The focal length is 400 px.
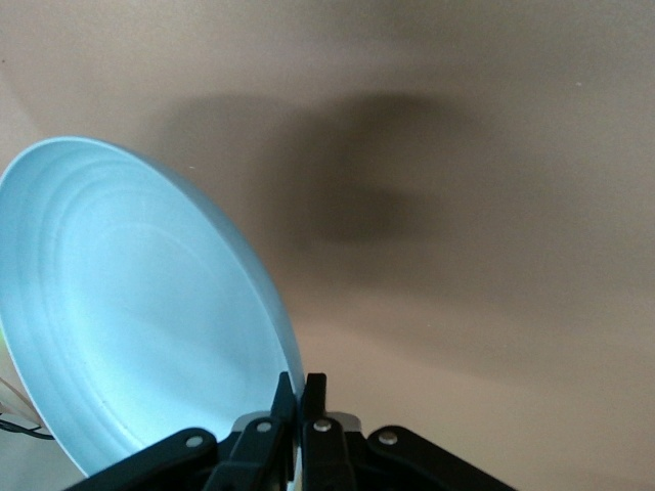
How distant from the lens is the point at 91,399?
227mm

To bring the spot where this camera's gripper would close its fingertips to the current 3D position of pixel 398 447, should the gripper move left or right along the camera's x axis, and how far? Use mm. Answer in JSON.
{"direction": "right", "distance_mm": 29}

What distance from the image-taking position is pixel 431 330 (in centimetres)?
29.1

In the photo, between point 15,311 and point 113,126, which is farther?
point 113,126

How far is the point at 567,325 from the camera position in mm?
245

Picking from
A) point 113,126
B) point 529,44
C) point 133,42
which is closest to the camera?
point 529,44

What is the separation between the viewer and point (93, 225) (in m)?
0.192

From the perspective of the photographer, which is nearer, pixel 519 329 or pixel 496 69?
pixel 496 69

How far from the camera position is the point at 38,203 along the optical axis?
18.8 cm

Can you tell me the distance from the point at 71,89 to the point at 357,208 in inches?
9.36

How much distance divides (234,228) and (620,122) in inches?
6.94

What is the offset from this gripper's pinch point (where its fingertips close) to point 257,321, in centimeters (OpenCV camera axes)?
(-2.1, -2.7, 0.9)

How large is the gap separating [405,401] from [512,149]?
0.239m

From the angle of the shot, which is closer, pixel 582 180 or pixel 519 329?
pixel 582 180

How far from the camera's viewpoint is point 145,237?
0.602 ft

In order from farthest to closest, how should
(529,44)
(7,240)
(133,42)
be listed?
1. (133,42)
2. (7,240)
3. (529,44)

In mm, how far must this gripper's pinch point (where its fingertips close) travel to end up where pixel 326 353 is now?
193

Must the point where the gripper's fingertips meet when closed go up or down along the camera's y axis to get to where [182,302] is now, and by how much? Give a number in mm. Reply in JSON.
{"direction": "up", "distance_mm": 33}

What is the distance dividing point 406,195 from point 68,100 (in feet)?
0.893

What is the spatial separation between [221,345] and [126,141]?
20.2 centimetres

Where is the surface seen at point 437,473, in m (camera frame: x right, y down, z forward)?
(0.026, 0.054, 0.094)

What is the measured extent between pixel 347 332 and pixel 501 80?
8.56 inches

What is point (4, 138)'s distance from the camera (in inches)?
14.30

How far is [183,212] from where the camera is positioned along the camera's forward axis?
0.540 feet

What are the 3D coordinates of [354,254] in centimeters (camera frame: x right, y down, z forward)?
(1.7, 0.5, 27.9)

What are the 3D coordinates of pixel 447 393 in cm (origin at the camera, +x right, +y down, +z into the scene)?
(9.6, 11.9, 32.2)

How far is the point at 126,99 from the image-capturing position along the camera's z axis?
0.282 metres
